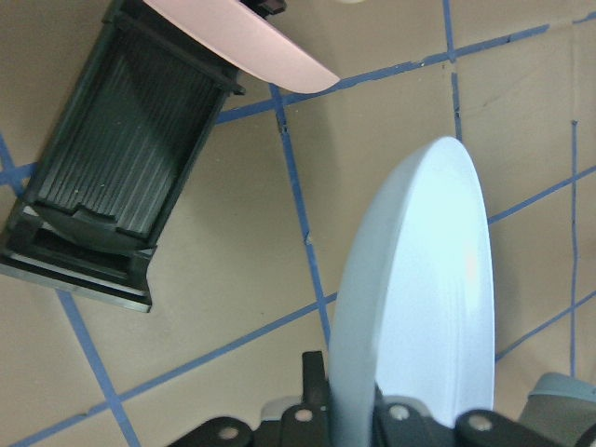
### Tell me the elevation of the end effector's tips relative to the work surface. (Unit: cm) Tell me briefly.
The fingertips are 30.3 cm off the work surface.

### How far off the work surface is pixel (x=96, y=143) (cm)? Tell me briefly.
Pixel (x=96, y=143) is 2.4 cm above the work surface.

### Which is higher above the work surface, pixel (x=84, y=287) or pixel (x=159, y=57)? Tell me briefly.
Of pixel (x=84, y=287) and pixel (x=159, y=57), pixel (x=84, y=287) is higher.

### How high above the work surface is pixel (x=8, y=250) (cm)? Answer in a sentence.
Relative to the work surface, the height of pixel (x=8, y=250) is 5.8 cm.

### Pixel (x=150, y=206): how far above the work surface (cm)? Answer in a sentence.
Measured up from the work surface, pixel (x=150, y=206) is at 2.1 cm.

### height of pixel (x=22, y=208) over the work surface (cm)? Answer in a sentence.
Measured up from the work surface, pixel (x=22, y=208) is at 3.3 cm.

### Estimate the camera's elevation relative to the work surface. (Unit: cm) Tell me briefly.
The lens's height over the work surface is 42.3 cm.

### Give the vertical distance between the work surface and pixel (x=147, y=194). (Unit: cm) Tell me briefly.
Pixel (x=147, y=194) is 2.1 cm above the work surface.

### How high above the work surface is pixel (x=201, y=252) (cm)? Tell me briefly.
Pixel (x=201, y=252) is 0.0 cm above the work surface.

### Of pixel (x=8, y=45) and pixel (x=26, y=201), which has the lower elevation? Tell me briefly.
The one that's lower is pixel (x=8, y=45).

